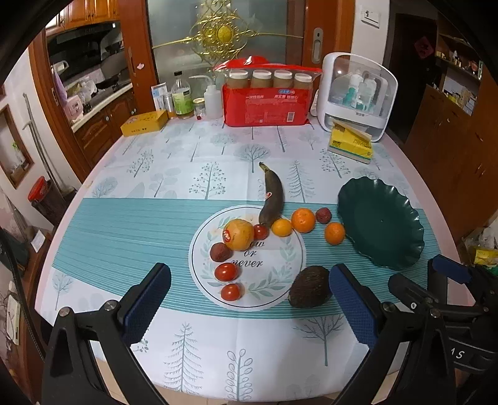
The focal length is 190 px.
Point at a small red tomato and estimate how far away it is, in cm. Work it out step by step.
Position in the image: (230, 293)
Opposite edges: (220, 293), (240, 291)
Size in the image = √((240 − 220)² + (293 − 291)²) = 20 px
Real size ≈ 2.9 cm
Depth = focal length × real size ÷ size in the image = 190 × 2.9 ÷ 20 = 27.6 cm
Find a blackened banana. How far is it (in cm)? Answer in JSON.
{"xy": [270, 212], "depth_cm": 32.7}
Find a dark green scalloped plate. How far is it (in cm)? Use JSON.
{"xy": [381, 222], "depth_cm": 34.3}
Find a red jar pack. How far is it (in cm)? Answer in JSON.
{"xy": [249, 106], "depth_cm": 52.1}
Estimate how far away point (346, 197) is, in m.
0.37
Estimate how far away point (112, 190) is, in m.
0.42
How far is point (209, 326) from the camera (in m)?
0.24
